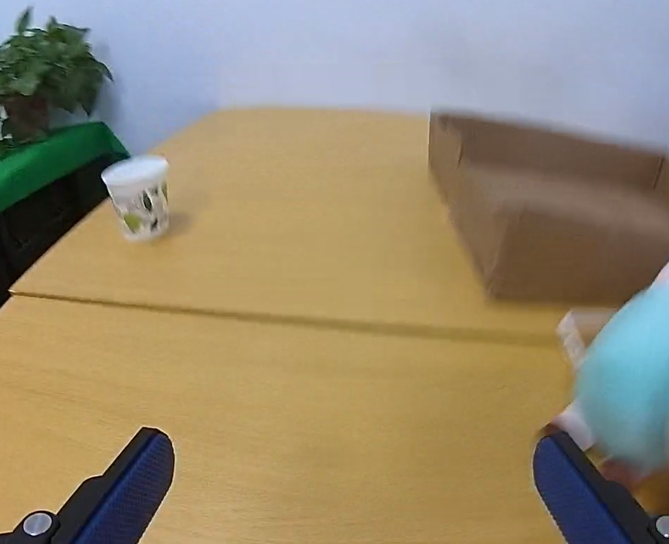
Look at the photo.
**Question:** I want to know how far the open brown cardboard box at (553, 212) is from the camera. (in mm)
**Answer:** 287 millimetres.

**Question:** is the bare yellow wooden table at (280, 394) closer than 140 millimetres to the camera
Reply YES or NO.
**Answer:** NO.

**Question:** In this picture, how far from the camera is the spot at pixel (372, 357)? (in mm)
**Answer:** 301 millimetres from the camera.

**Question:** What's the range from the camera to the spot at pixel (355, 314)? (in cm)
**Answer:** 33.8 centimetres, roughly.

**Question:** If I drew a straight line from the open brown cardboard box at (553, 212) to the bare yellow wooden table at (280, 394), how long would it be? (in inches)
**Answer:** That's roughly 9.2 inches.

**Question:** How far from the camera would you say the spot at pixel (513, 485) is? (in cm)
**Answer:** Maybe 21.1 centimetres.

